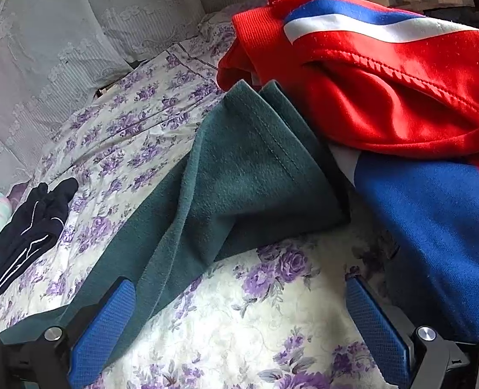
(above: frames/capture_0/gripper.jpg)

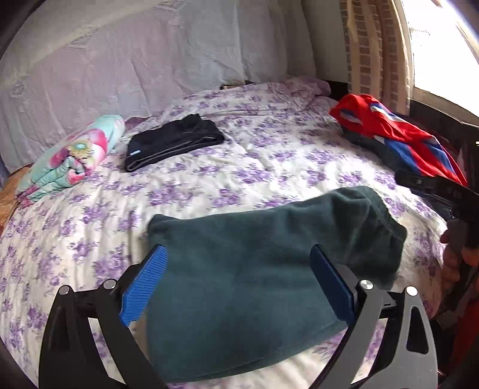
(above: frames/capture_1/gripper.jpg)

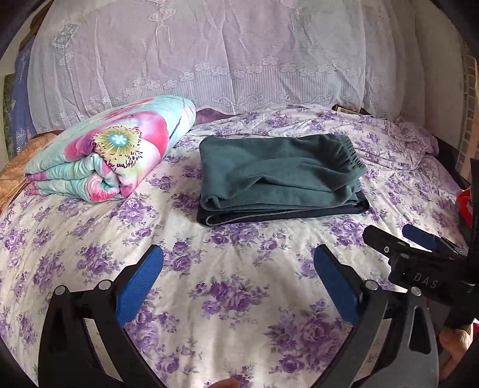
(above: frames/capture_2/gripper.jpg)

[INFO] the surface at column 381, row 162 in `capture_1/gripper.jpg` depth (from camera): 33.1 cm
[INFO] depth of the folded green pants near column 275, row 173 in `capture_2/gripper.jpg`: 25.1 cm
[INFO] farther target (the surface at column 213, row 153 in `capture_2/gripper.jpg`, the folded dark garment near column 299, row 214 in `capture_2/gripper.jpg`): the surface at column 213, row 153 in `capture_2/gripper.jpg`
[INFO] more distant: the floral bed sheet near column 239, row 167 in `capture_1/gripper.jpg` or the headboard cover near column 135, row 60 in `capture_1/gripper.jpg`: the headboard cover
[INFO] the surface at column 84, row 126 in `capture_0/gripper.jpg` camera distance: 54.0 cm
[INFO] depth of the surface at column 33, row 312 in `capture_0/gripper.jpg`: 21.8 cm
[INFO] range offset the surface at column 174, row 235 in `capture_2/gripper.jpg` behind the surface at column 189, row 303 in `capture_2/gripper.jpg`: 7.0 cm
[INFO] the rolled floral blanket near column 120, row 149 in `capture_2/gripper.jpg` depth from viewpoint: 23.2 cm
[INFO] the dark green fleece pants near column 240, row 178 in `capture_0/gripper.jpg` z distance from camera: 13.6 cm
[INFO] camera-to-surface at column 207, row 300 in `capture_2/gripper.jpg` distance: 14.9 cm
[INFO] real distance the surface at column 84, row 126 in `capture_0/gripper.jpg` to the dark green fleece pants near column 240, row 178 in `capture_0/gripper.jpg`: 57.4 cm
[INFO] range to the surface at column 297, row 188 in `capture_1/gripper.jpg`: 28.2 cm
